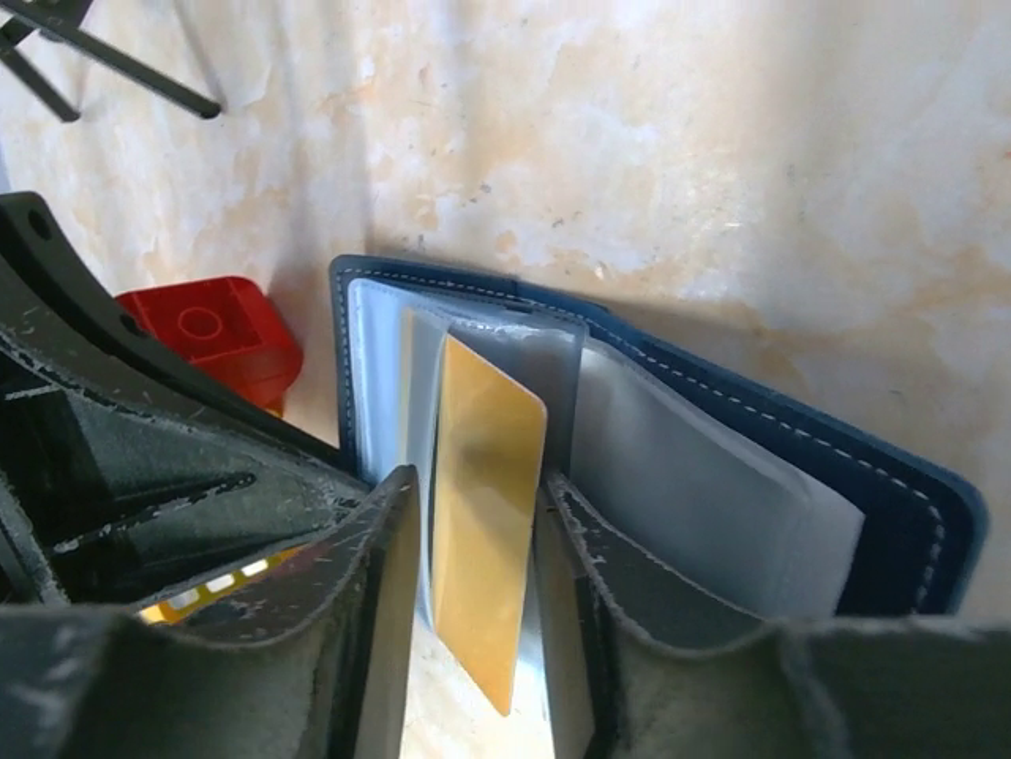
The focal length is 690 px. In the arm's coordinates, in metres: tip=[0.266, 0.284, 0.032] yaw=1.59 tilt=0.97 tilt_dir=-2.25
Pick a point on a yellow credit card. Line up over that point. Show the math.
Yellow credit card: pixel (493, 415)
Spot straight below the gripper: (481, 476)
Error right in the image ≈ 0.003 m
Error up in the image ≈ 0.015 m
Image right, in the arm's axes = (cos(yaw), sin(yaw)) = (cos(1.59), sin(1.59)) = (-0.019, 1.000)
Image up, in the arm's axes = (-sin(yaw), cos(yaw)) = (-1.000, -0.019)
Move = error right × image right + error up × image up = 0.003 × (-0.019, 1.000) + 0.015 × (-1.000, -0.019) = (-0.015, 0.003) m
Target = tip + move = (0.266, 0.284) + (-0.015, 0.003) = (0.251, 0.287) m
Length of the move = √((-0.015)² + 0.003²) = 0.015 m
Lined up to begin with (within 0.02 m)? 0.015 < 0.02, so yes
